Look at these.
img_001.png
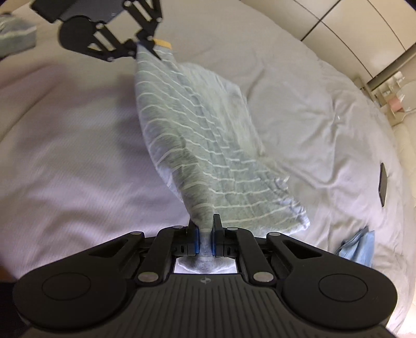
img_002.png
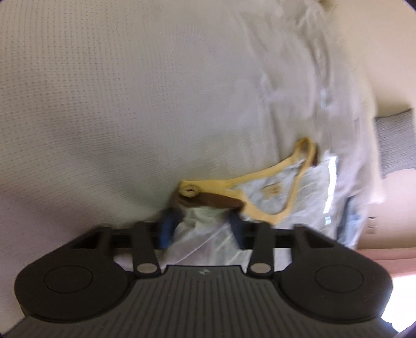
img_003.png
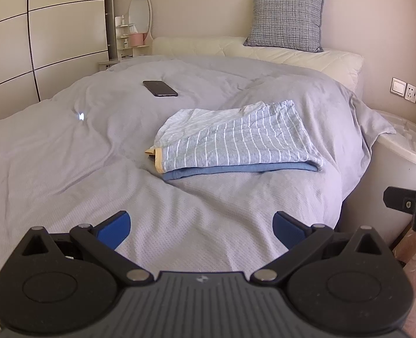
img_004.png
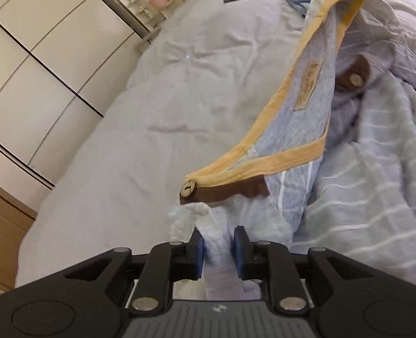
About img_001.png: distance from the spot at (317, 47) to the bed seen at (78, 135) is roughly 223 cm
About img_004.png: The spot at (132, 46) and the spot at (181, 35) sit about 154 cm from each other.
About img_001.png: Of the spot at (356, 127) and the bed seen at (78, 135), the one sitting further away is the spot at (356, 127).
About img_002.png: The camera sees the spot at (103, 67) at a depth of 10 cm.
